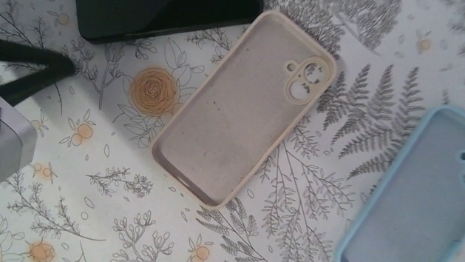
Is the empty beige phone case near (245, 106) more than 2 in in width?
yes
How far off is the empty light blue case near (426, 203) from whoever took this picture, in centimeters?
~24.8 cm
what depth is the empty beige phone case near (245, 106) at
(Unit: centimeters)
~25.3 cm
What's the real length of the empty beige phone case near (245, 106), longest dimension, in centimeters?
~15.3 cm
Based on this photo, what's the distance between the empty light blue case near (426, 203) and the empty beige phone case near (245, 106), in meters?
~0.161 m
